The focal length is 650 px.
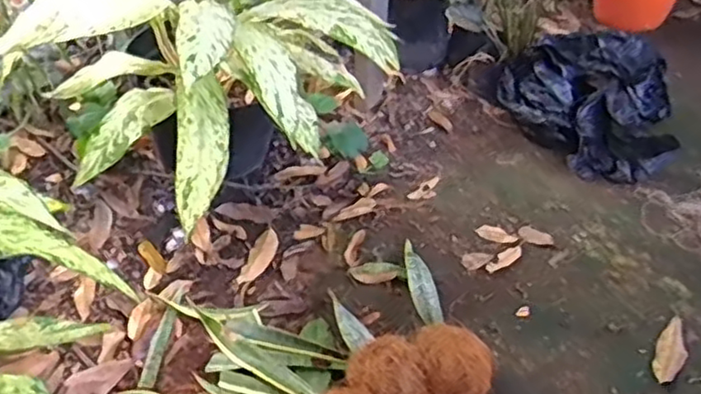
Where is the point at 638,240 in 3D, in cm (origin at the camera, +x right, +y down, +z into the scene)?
(50.7, 7.8, 117.7)

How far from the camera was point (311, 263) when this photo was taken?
1.190 meters

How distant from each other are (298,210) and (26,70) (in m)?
0.593

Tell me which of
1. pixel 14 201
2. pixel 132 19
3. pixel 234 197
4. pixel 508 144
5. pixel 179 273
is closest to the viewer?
pixel 14 201

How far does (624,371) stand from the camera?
0.972 m

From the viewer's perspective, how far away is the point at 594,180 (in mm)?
1318

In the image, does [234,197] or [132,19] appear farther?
[234,197]

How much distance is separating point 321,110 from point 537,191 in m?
0.504

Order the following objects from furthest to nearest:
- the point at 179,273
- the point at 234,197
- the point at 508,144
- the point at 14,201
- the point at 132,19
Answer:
the point at 508,144 → the point at 234,197 → the point at 179,273 → the point at 132,19 → the point at 14,201

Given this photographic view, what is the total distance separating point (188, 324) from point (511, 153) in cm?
75.6

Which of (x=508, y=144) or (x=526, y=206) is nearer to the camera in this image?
(x=526, y=206)

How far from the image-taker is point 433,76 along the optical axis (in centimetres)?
163.1

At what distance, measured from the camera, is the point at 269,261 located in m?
1.196

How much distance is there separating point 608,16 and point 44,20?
1592 mm

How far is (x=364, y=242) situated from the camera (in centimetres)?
121.3

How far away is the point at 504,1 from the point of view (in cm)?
155.0

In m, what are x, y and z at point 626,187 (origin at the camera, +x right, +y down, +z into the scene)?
(0.531, -0.017, 1.288)

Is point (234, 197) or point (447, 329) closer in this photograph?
point (447, 329)

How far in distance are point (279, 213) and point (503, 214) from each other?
0.430 metres

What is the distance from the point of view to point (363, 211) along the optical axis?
127.9 cm

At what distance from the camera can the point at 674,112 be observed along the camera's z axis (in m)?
1.398

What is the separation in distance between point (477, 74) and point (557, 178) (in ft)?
1.085

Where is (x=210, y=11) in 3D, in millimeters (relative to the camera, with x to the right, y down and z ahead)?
(-192, -256, 895)
